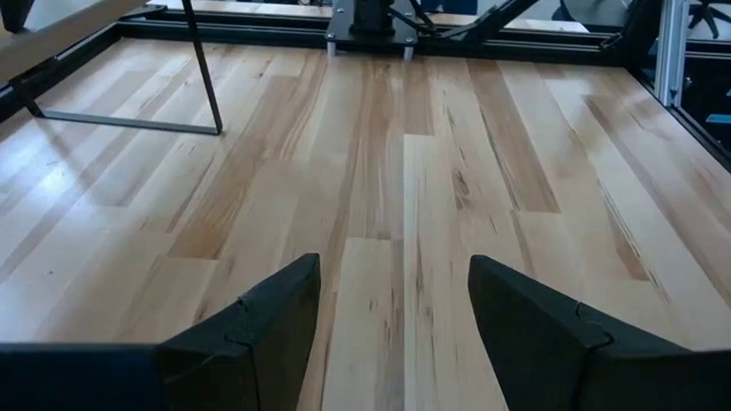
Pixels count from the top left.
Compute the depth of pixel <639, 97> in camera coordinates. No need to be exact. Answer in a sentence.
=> Measured from the camera, pixel <639, 97> is 0.46 metres away.
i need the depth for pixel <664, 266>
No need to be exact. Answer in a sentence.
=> Pixel <664, 266> sits 0.27 metres from the camera.
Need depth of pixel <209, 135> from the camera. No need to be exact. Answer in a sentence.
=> Along the camera's viewing axis, pixel <209, 135> is 0.37 metres out.
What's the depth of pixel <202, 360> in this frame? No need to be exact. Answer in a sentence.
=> Pixel <202, 360> has a depth from the camera of 0.04 metres.
